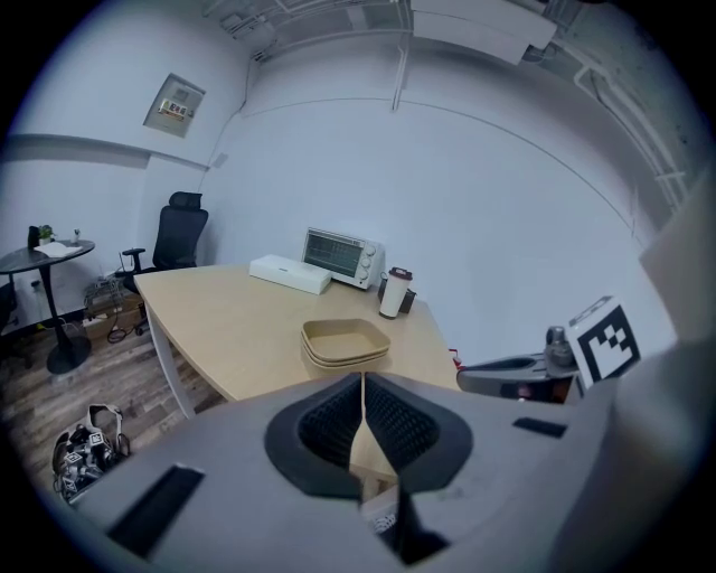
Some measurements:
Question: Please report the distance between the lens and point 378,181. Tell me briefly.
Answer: About 100.2 cm from the camera.

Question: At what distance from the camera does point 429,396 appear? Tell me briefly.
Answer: That's 7.3 cm.

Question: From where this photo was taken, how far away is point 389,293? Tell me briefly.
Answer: Looks like 60.4 cm.

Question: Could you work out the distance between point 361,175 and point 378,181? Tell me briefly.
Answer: Somewhere around 12.9 cm.

